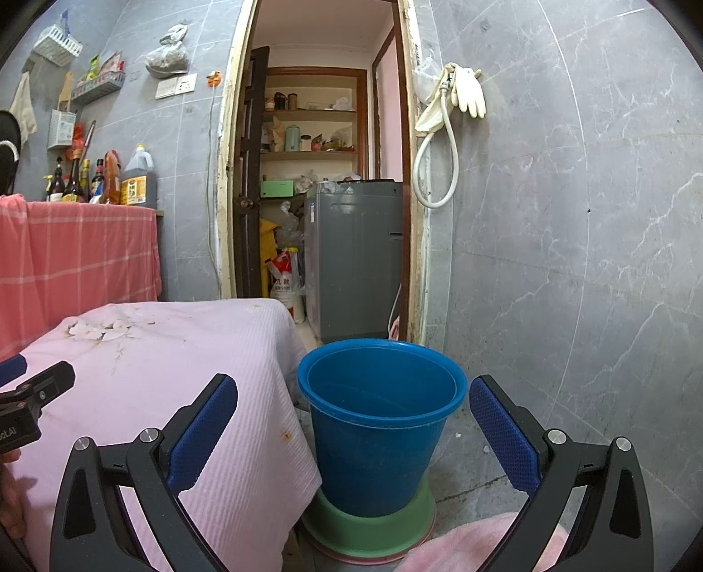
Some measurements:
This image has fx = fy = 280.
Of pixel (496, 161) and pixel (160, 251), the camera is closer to pixel (496, 161).
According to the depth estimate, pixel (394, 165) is 65.5 in from the camera.
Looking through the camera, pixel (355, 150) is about 83.0 in away.
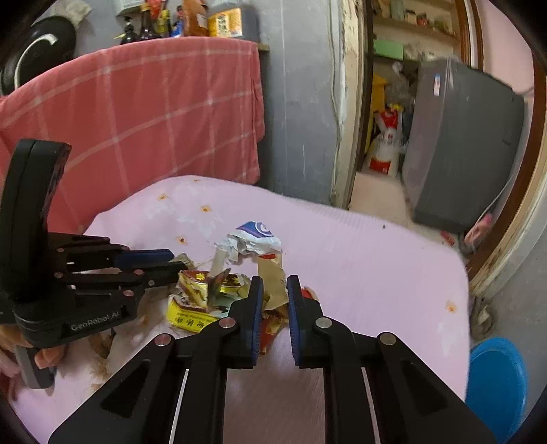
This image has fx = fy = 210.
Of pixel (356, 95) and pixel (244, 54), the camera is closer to pixel (244, 54).
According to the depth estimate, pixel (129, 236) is 7.8 in from the camera.
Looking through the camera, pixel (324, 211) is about 9.0 in away.
